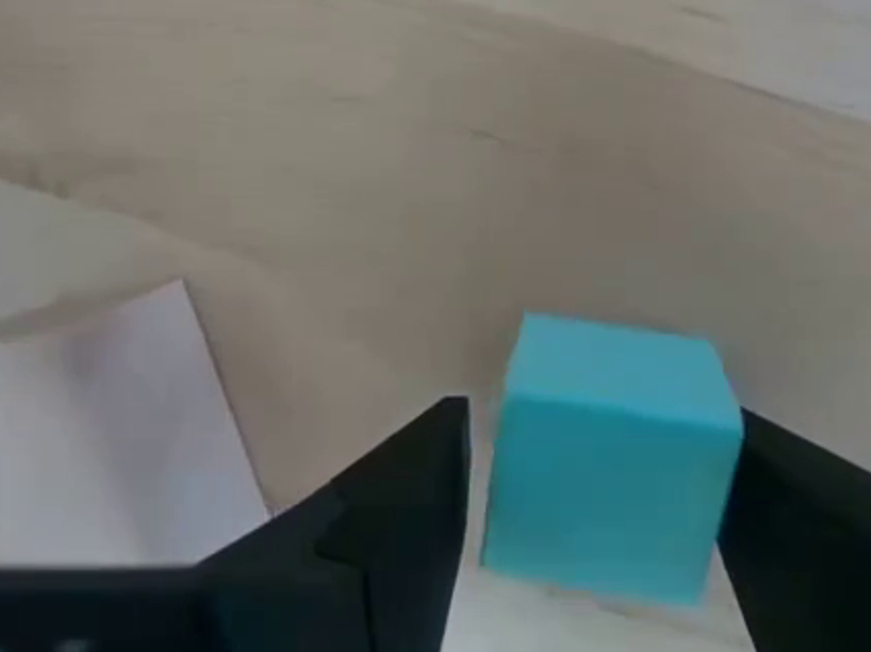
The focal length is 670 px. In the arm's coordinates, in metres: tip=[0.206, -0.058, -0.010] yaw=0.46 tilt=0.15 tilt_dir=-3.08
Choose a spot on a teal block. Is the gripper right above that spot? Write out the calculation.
Teal block: pixel (605, 454)
Going straight down, the gripper lands at: (590, 424)
Error right in the image: about 0.003 m
Error up in the image: about 0.008 m, ignoring height (the point only appears below the landing spot because of the viewpoint)
Image right, in the arm's axes = (cos(yaw), sin(yaw)) = (cos(0.46), sin(0.46)) = (0.896, 0.444)
Image up, in the arm's axes = (-sin(yaw), cos(yaw)) = (-0.444, 0.896)
Move = error right * image right + error up * image up = 0.003 * (0.896, 0.444) + 0.008 * (-0.444, 0.896) = (-0.001, 0.009) m
Target = tip + move = (0.206, -0.058) + (-0.001, 0.009) = (0.205, -0.049) m
Length of the move = sqrt((-0.001)^2 + 0.009^2) = 0.009 m
Lined up (within 0.02 m)? 0.009 < 0.02, so yes
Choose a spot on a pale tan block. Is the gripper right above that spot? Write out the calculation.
Pale tan block: pixel (74, 429)
Going straight down, the gripper lands at: (590, 424)
Error right in the image: about -0.078 m
Error up in the image: about 0.003 m
Image right, in the arm's axes = (cos(yaw), sin(yaw)) = (cos(0.46), sin(0.46)) = (0.896, 0.444)
Image up, in the arm's axes = (-sin(yaw), cos(yaw)) = (-0.444, 0.896)
Move = error right * image right + error up * image up = -0.078 * (0.896, 0.444) + 0.003 * (-0.444, 0.896) = (-0.071, -0.032) m
Target = tip + move = (0.206, -0.058) + (-0.071, -0.032) = (0.135, -0.090) m
Length of the move = sqrt((-0.071)^2 + (-0.032)^2) = 0.078 m
Lined up (within 0.02 m)? 0.078 >= 0.02, so no
